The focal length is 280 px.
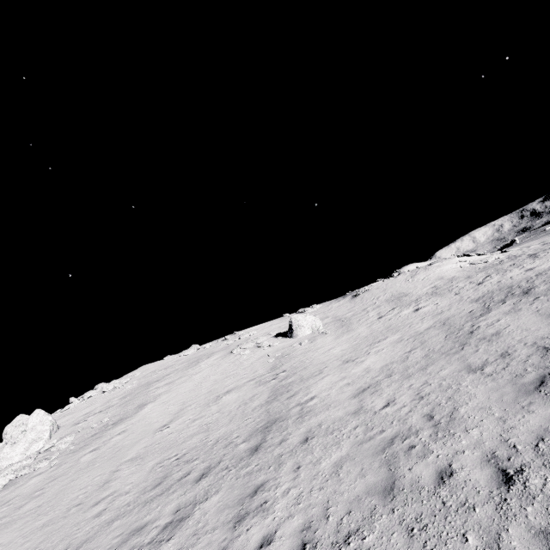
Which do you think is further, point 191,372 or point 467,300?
point 191,372

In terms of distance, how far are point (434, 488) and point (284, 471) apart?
441 centimetres

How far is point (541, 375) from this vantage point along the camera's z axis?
292 inches

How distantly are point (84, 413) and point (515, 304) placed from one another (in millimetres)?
33441

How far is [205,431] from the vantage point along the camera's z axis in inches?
549

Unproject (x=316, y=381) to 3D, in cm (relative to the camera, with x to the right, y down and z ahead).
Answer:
(227, 577, 1495)

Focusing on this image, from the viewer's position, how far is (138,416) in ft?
65.3

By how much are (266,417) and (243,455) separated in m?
2.74

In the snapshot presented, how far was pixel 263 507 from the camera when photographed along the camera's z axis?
23.5 feet

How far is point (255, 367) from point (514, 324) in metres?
16.3

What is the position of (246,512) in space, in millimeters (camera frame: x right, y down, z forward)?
(-759, 6261, 7246)

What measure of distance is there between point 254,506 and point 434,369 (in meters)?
7.90

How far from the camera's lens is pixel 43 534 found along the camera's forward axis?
1041cm

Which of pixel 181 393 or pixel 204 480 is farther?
pixel 181 393

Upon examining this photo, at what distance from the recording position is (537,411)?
6.22 meters

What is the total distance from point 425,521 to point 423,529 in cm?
18

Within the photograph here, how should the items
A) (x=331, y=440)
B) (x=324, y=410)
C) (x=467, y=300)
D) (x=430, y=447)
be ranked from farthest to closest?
(x=467, y=300), (x=324, y=410), (x=331, y=440), (x=430, y=447)

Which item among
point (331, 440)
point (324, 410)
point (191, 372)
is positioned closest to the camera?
point (331, 440)

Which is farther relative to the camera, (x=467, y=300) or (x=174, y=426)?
(x=467, y=300)

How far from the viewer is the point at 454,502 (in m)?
4.99

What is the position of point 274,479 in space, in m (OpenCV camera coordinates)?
(-0.01, 6.04, 8.10)

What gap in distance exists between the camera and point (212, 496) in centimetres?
858

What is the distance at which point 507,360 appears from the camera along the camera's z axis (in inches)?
352
